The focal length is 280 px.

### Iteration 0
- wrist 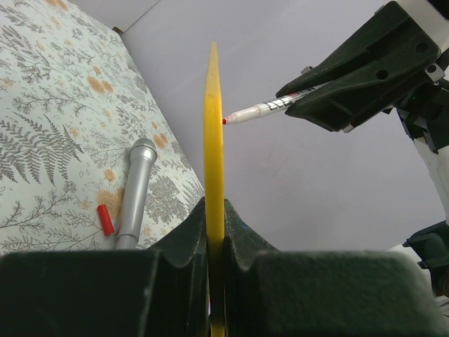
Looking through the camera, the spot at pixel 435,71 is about 22 centimetres away.
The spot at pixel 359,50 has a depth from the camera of 22 centimetres.
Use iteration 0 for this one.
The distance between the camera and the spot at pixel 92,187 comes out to 38 centimetres.

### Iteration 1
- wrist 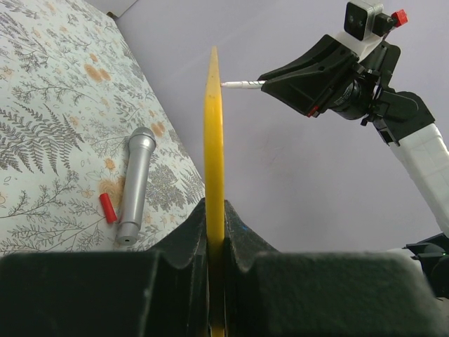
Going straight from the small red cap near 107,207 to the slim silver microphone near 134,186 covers 6 centimetres.
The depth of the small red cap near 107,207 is 37 centimetres.
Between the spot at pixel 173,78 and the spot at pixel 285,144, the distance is 36 centimetres.

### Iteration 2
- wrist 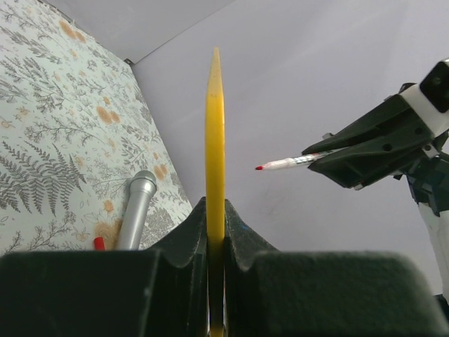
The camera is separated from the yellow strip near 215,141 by 8 centimetres.
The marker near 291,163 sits 26 centimetres from the camera.
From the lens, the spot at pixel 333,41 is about 71 centimetres away.
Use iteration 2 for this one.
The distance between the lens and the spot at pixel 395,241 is 66 centimetres.
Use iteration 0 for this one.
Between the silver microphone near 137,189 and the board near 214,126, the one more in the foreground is the board.

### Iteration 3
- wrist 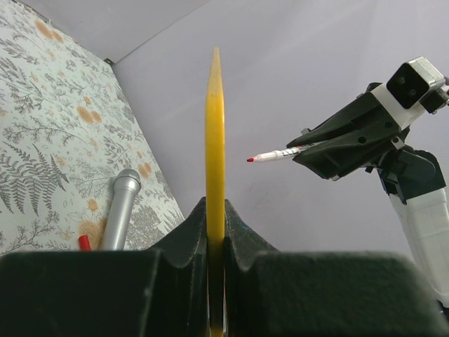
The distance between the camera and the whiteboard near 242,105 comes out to 77 centimetres.
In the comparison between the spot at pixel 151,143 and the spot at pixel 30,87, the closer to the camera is the spot at pixel 30,87.
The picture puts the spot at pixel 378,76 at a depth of 70 centimetres.

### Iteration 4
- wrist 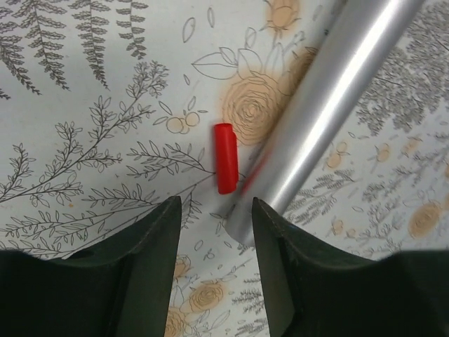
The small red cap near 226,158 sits 16 centimetres from the camera.
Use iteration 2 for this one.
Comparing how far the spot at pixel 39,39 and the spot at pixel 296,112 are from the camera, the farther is the spot at pixel 296,112.

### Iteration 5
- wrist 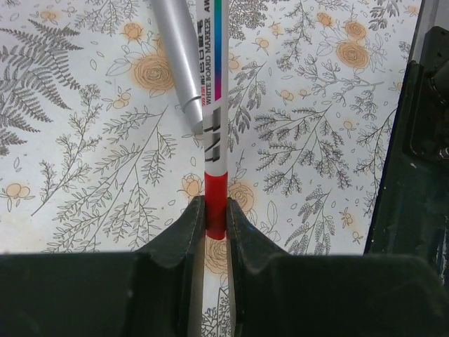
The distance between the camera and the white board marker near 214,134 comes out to 11 centimetres.
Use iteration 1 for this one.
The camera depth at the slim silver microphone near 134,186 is 41 centimetres.
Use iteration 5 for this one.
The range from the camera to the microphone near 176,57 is 24 centimetres.
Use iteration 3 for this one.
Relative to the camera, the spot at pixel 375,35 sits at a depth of 70 centimetres.
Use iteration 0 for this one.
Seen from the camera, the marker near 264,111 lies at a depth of 20 centimetres.
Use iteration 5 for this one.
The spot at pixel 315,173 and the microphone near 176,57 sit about 16 centimetres from each other.
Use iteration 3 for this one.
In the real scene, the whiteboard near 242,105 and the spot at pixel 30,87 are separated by 50 centimetres, point to point.
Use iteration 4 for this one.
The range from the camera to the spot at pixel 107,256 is 7 centimetres.
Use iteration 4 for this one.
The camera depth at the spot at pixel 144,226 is 10 centimetres.
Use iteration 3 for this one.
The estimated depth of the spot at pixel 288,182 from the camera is 74 centimetres.
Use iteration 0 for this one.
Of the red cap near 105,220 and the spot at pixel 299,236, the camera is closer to the red cap near 105,220.
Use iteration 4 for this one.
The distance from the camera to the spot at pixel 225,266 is 20 centimetres.
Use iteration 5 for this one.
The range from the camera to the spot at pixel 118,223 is 21 centimetres.
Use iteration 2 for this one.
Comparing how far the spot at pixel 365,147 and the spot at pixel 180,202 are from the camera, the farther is the spot at pixel 180,202.
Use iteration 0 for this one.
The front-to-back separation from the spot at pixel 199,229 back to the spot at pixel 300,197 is 63 centimetres.
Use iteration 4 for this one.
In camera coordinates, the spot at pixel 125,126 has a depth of 15 centimetres.
